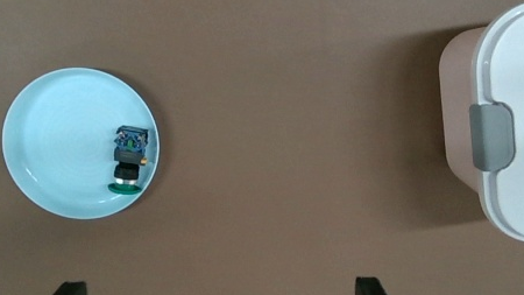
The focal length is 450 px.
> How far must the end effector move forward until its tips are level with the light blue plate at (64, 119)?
38.9 cm
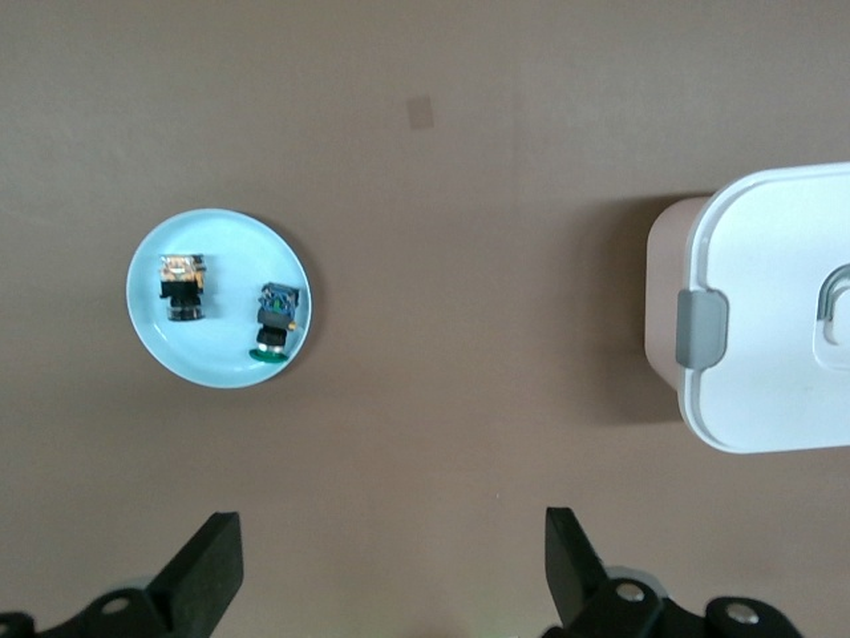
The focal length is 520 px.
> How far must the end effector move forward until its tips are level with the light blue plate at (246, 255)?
37.7 cm
